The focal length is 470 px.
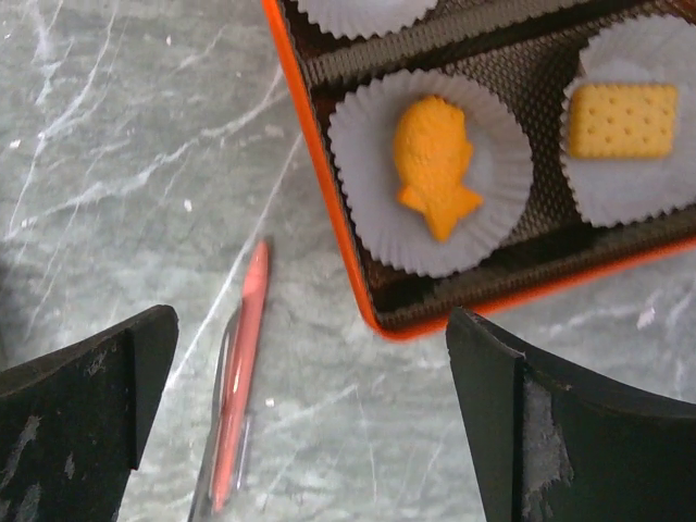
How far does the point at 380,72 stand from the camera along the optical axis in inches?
7.44

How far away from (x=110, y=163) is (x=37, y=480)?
17.4 cm

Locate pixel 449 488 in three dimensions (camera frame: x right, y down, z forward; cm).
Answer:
(5.6, 12.6, 26.2)

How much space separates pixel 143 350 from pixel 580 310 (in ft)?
0.711

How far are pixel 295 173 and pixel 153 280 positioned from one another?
8.7cm

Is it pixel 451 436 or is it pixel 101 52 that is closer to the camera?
pixel 101 52

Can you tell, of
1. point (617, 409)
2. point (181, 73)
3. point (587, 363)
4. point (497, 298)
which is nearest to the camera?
point (617, 409)

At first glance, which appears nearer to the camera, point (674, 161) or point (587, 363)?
point (674, 161)

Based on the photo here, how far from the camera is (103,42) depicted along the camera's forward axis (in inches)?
8.21

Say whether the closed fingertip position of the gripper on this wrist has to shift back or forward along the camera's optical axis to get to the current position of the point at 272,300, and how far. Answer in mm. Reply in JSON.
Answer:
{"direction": "forward", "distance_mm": 87}

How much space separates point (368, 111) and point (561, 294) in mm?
138

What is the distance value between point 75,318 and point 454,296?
183 mm

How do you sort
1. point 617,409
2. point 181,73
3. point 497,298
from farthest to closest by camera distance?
1. point 181,73
2. point 497,298
3. point 617,409

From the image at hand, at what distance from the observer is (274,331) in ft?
0.783

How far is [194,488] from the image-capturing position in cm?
25.0

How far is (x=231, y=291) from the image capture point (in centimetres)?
23.3

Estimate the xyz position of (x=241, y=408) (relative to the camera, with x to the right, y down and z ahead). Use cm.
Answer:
(-5.6, 7.7, 24.4)

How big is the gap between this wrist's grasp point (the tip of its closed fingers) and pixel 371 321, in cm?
3.6

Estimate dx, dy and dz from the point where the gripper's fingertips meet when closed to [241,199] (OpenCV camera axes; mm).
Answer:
(-40, -48, 77)

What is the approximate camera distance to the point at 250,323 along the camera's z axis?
0.235 meters

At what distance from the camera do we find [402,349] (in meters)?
0.246

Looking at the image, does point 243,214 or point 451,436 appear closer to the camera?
point 243,214

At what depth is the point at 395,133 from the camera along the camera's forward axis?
0.208 meters

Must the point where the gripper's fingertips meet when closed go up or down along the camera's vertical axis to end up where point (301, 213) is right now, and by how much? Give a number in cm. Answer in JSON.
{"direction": "up", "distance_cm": 4.1}

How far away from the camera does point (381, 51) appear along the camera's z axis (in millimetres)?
177

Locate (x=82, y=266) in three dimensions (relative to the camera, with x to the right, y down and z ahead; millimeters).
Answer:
(-131, 3, 225)

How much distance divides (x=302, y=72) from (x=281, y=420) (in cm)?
17.2
